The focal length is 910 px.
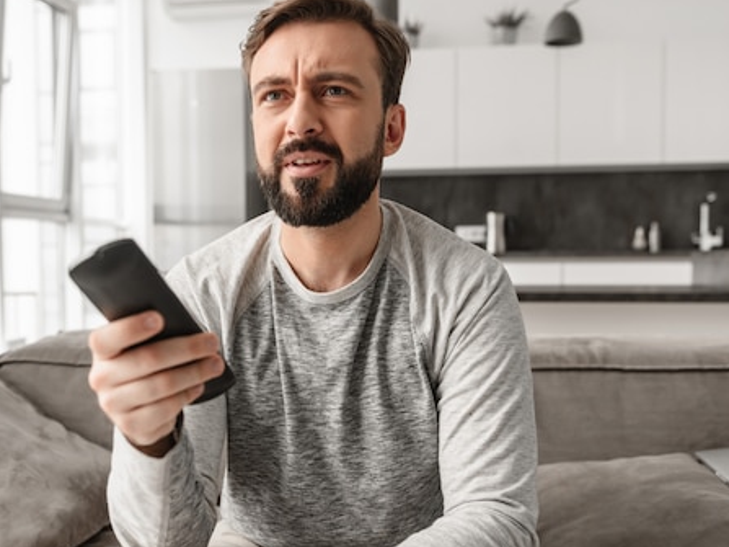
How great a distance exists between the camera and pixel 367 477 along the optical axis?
1.33 meters

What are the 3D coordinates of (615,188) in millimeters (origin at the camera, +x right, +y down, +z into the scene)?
(1696, -572, 6255)

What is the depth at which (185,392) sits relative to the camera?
1.03 meters

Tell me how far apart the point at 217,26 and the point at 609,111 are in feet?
8.74

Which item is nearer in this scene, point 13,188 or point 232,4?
point 13,188

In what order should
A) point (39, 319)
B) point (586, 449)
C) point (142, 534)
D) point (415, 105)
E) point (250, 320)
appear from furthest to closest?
point (415, 105) → point (39, 319) → point (586, 449) → point (250, 320) → point (142, 534)

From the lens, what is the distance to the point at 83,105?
17.8 feet

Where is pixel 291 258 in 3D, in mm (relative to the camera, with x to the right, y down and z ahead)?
(-116, -23, 1422)

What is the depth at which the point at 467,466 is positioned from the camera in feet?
4.08

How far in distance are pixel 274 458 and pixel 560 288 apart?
2.82 meters

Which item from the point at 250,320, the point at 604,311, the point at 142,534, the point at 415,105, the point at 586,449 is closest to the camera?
the point at 142,534

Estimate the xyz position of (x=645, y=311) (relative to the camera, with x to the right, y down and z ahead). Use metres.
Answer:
(1.15, 0.15, 3.78)

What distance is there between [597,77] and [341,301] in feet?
16.1

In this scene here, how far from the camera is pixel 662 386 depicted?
2042mm

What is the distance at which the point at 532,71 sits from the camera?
19.3ft

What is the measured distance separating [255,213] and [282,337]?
184 inches

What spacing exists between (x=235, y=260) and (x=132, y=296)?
46 centimetres

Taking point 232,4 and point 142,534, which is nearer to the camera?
point 142,534

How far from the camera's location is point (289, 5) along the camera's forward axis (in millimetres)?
1389

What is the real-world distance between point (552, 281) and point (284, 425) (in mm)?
4534

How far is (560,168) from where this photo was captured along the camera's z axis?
19.9 feet

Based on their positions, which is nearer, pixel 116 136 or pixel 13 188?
pixel 13 188

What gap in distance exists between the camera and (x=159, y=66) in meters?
6.29
